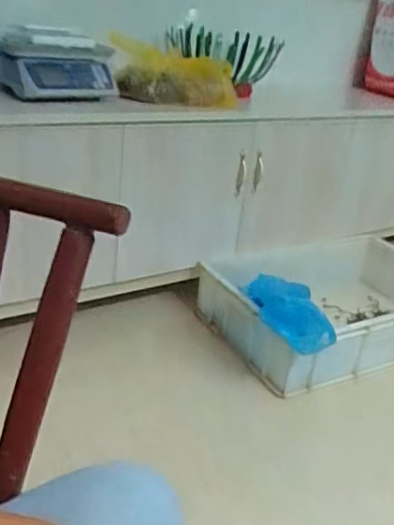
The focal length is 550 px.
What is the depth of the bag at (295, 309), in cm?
126.5
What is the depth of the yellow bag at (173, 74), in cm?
147.9
